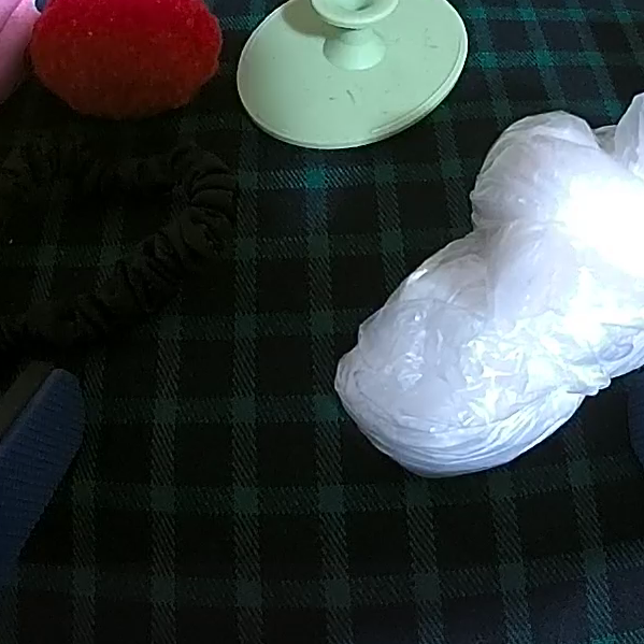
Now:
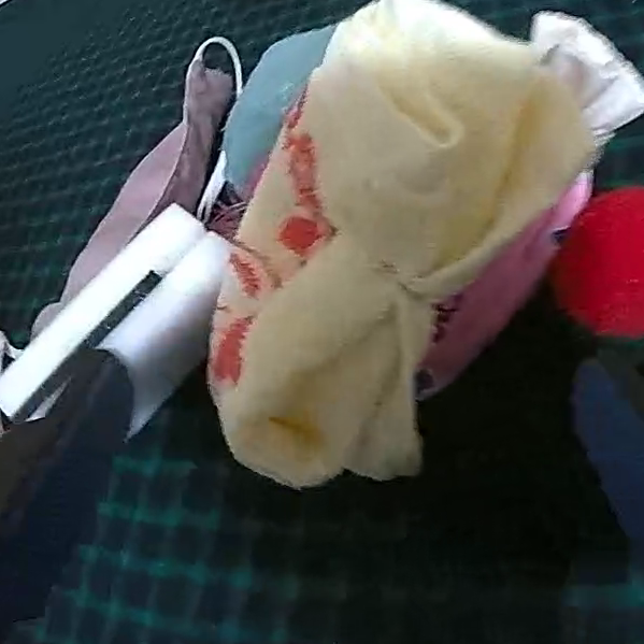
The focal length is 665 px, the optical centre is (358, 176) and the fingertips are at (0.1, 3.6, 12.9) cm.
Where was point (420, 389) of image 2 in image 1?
out of view
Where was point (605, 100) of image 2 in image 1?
out of view
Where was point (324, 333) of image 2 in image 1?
out of view
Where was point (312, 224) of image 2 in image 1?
out of view
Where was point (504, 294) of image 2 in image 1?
out of view
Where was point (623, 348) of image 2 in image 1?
[114, 138]
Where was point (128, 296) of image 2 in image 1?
out of view
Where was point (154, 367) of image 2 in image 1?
out of view
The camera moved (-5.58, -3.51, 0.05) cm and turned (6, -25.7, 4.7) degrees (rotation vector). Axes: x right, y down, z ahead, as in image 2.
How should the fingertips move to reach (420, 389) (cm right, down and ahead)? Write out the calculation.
Match in image 1: out of view, so can't triangulate
Depth ≈ 16.9 cm
Right of the camera ≈ 1.7 cm
Down from the camera ≈ 5.6 cm
Offset = (right, down, depth) − fingertips = (1.7, 5.6, 16.9) − (0.1, 3.6, 12.9) = (1.6, 2.0, 4.0) cm
Between the fingers? no
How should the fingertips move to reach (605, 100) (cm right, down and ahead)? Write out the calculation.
Match in image 1: out of view, so can't triangulate
Depth ≈ 14.9 cm
Right of the camera ≈ 5.9 cm
Down from the camera ≈ -1.8 cm
Offset = (right, down, depth) − fingertips = (5.9, -1.8, 14.9) − (0.1, 3.6, 12.9) = (5.8, -5.4, 2.0) cm
Between the fingers? no
